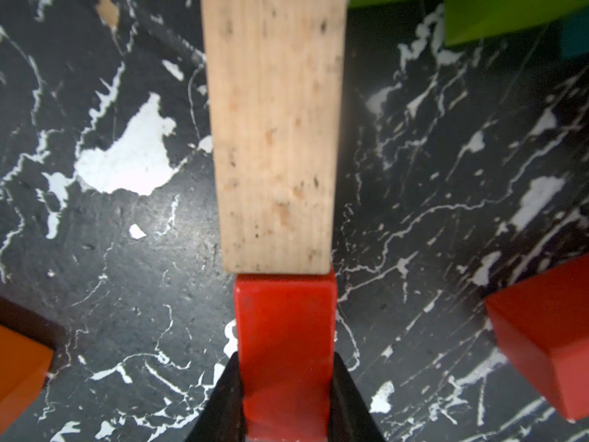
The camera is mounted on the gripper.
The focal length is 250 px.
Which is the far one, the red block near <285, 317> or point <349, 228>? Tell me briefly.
Point <349, 228>.
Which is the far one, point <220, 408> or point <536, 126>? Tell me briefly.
Point <536, 126>.
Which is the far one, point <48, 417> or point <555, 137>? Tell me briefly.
Point <48, 417>.
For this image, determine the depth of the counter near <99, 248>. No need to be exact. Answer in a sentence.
That's 4 inches.
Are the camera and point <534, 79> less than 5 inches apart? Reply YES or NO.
YES
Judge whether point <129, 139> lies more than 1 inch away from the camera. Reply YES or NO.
YES
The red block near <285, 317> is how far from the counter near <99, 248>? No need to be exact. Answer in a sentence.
It's about 3 inches.
